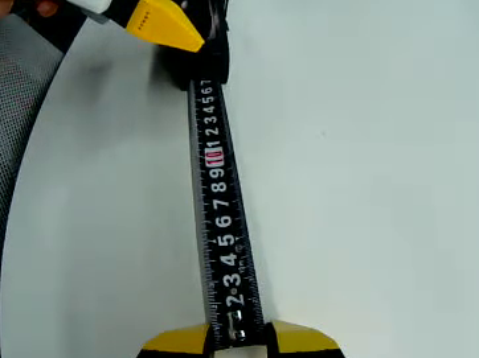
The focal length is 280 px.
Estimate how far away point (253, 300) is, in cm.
12.0
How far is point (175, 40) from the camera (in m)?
0.155
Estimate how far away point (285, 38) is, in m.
0.228
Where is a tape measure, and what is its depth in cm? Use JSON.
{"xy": [232, 297], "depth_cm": 12.1}
